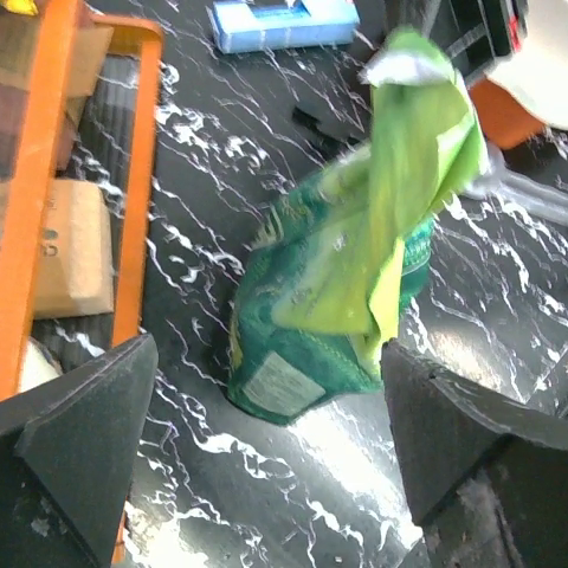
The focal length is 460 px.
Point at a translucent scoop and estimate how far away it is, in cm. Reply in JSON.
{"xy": [544, 201], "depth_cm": 51.5}
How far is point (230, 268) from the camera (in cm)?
44.1
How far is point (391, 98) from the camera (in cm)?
20.0
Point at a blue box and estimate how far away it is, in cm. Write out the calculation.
Position in the image: (244, 28)
Endpoints: (213, 27), (358, 25)
Apparent span = √((358 - 213)² + (27 - 25)²) = 145 px
Real span ≈ 16.6 cm
Depth = focal length × real span / apparent span = 460 × 16.6 / 145 = 52.7 cm
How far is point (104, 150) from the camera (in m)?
0.457
